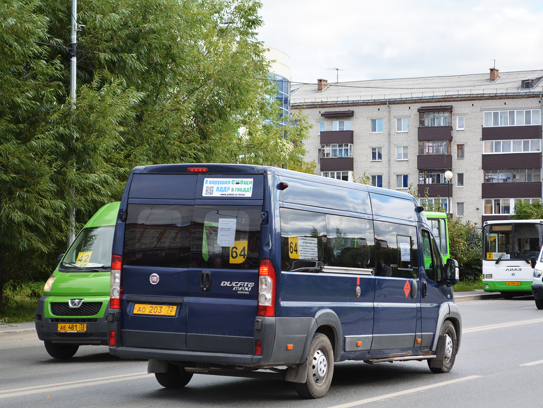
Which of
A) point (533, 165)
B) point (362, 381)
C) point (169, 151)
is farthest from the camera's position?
point (533, 165)

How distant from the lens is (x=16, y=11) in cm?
1591

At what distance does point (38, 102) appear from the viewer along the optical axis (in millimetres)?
17375

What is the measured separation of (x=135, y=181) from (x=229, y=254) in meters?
1.47

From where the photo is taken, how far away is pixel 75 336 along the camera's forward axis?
1134 centimetres

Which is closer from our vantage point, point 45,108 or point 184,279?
point 184,279

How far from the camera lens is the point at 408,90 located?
74654 mm

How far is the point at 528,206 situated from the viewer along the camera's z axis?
53.4 metres

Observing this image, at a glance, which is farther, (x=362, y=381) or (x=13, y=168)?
(x=13, y=168)

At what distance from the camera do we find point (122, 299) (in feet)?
26.4

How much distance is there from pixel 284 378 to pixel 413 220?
3.29 m

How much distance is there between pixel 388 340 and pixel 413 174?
211 feet

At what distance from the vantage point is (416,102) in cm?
7246

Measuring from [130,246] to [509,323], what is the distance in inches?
493

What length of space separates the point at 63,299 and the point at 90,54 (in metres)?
9.74

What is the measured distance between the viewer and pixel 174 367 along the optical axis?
8794 mm

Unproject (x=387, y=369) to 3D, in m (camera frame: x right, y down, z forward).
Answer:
(1.69, 2.40, 11.00)

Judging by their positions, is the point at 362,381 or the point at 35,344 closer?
the point at 362,381

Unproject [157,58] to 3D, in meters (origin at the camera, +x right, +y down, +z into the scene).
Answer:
(-3.06, -3.88, 20.35)

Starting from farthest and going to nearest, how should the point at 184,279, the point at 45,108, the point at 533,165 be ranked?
the point at 533,165 → the point at 45,108 → the point at 184,279

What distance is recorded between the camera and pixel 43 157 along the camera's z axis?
1657 centimetres

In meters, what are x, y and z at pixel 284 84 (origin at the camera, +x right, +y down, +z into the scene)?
(1.07, -9.65, 61.55)

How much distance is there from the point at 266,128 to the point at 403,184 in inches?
1756
